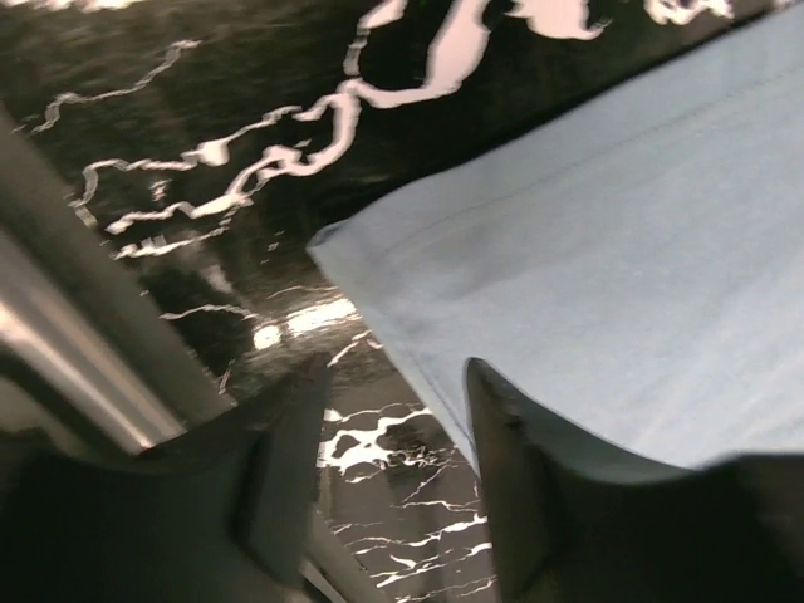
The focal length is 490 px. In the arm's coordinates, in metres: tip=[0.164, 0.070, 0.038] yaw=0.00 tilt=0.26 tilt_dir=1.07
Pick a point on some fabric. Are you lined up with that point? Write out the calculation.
Fabric: pixel (616, 256)
Going straight down, the gripper lands at: (387, 309)
Error right in the picture ≈ 0.081 m
Error up in the picture ≈ 0.017 m
Picture right, in the arm's axes = (cos(yaw), sin(yaw)) = (cos(0.00), sin(0.00)) = (1.000, 0.000)
Picture up, in the arm's axes = (-sin(yaw), cos(yaw)) = (0.000, 1.000)
Move = error right × picture right + error up × picture up = 0.081 × (1.000, 0.000) + 0.017 × (0.000, 1.000) = (0.081, 0.017) m
Goal = tip + move = (0.164, 0.070) + (0.081, 0.017) = (0.245, 0.087) m
Distance to move = √(0.081² + 0.017²) = 0.083 m
Lined up (within 0.02 m)? 0.083 ≥ 0.02, so no
